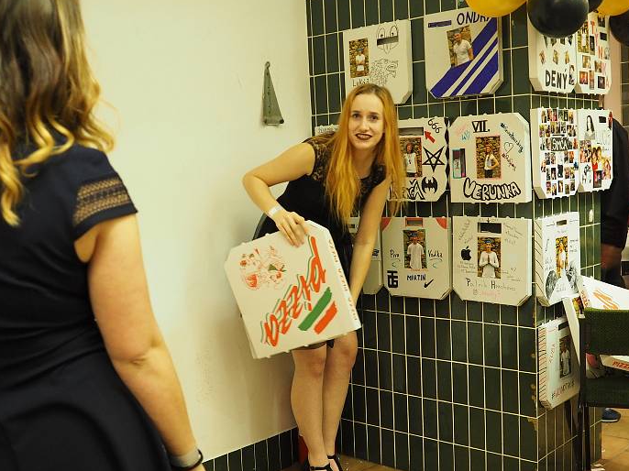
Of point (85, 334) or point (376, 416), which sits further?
point (376, 416)

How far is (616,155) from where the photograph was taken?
11.9ft

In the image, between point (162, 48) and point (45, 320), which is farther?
point (162, 48)

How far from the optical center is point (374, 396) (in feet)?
11.3

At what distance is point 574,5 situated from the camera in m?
2.52

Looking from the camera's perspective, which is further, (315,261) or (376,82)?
(376,82)

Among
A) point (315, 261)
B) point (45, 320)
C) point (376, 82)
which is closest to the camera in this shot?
point (45, 320)

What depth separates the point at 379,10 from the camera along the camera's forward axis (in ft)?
10.7

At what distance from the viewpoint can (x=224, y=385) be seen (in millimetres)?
3192

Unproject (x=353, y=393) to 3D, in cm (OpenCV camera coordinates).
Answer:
(18, 72, 351)

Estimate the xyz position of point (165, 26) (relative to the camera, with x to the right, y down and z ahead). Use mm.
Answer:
(-562, -790, 2931)

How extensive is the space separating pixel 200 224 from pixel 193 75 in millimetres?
586

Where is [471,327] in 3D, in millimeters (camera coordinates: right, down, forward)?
(627, 367, 3069)

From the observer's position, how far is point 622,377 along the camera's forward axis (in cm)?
286

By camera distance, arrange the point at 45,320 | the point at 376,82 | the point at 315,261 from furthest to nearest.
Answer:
the point at 376,82 → the point at 315,261 → the point at 45,320

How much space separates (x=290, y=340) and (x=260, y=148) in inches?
35.5

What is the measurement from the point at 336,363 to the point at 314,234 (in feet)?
2.23

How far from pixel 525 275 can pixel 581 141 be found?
24.6 inches

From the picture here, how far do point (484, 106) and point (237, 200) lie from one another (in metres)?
1.07

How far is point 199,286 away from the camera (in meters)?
3.09

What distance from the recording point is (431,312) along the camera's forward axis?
10.5 ft

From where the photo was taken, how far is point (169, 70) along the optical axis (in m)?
2.95

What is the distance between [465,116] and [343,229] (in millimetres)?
651
